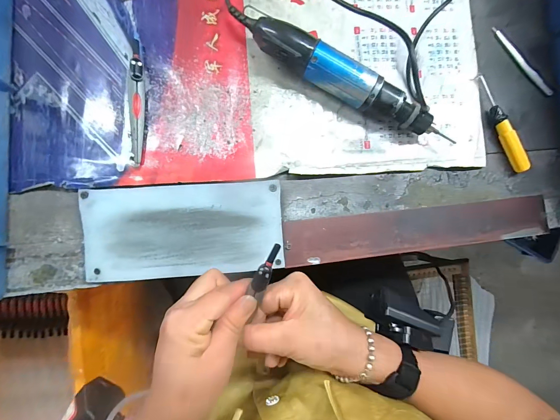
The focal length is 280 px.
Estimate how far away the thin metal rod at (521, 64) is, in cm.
34.7
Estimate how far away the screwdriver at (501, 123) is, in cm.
33.2
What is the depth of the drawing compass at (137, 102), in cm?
29.0
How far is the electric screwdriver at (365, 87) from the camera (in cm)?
30.3
